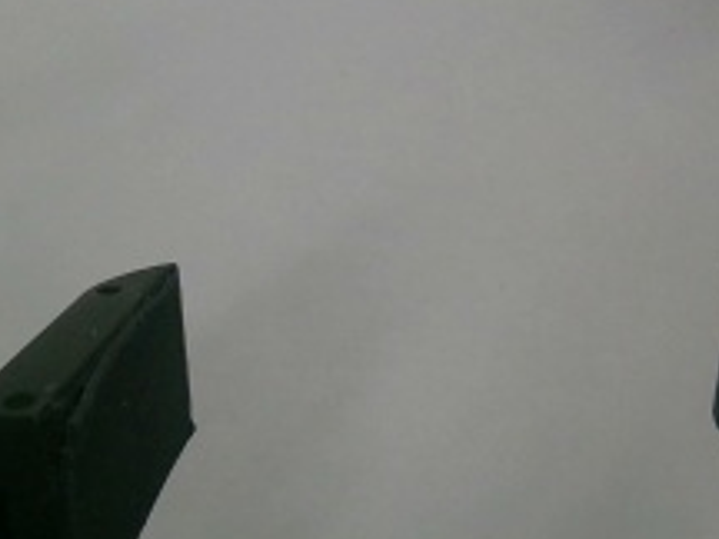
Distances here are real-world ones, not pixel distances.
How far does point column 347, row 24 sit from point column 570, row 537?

approx. 16.6 cm

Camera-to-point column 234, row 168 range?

approx. 19.9 cm

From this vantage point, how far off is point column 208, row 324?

approx. 17.7 cm

